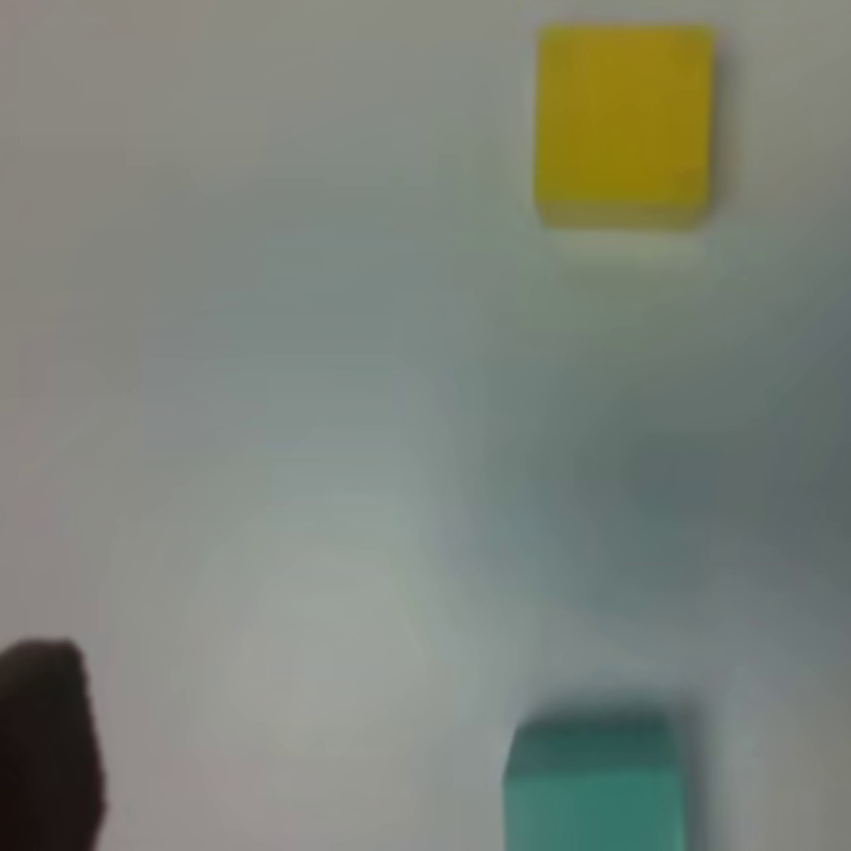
Input: At which pixel can you see the teal cube, and how far away, in centimeters?
Output: x=594, y=785, 27 cm
Input: Confirm or deny: the yellow cube is wider than 3 cm.
Output: Yes
